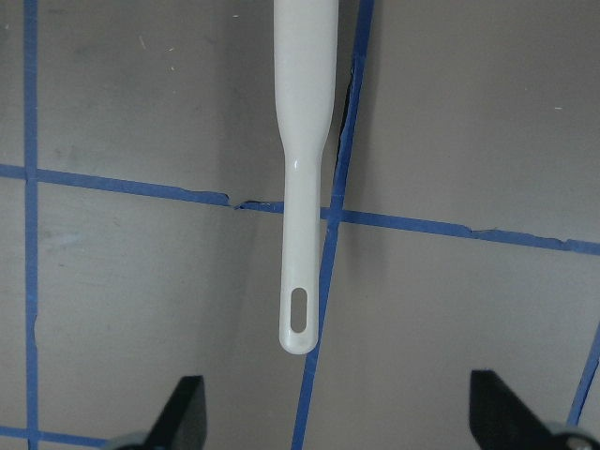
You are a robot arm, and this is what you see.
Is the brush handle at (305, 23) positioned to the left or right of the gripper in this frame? Left.
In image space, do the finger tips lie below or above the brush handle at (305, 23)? Below.
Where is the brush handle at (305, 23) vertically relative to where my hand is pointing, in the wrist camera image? 16.7 cm up.
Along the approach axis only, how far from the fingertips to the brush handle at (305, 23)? Approx. 11.6 cm.
